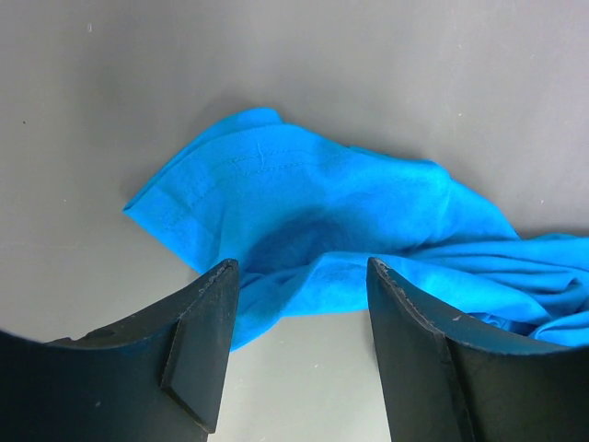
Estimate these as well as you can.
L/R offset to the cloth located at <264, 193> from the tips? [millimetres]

left 16

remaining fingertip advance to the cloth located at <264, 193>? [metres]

0.027

